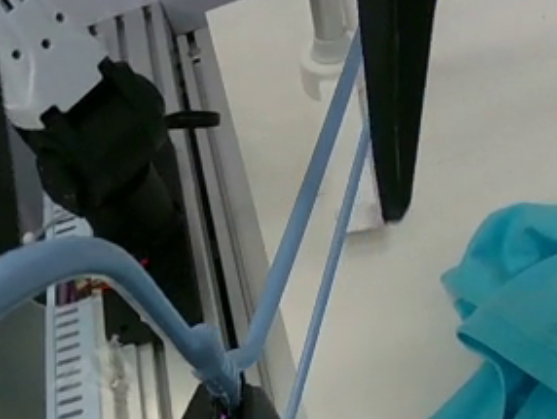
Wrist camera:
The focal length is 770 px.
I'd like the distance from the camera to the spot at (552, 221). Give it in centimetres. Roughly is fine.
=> 45
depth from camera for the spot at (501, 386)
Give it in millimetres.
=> 398
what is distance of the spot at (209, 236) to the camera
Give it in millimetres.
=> 575
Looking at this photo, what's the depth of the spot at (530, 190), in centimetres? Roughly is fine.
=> 53
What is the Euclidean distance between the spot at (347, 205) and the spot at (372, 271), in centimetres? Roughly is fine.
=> 5
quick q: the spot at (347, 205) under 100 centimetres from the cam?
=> yes
